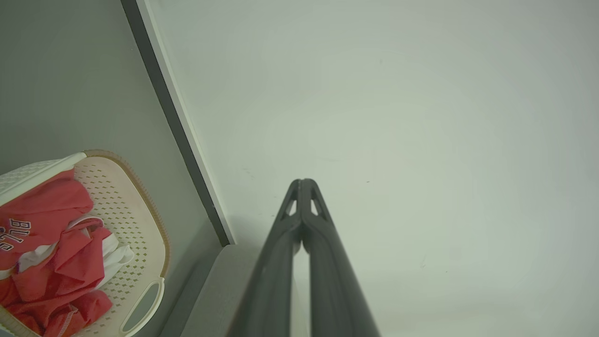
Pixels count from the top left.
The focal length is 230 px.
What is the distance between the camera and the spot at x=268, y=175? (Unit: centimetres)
72.0 centimetres

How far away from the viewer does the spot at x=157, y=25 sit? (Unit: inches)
20.5 inches

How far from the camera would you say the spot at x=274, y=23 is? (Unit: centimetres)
50.5 centimetres

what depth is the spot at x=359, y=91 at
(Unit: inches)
22.3 inches

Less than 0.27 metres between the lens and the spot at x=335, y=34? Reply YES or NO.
NO

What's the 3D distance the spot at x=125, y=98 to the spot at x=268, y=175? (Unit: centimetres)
41.4 centimetres

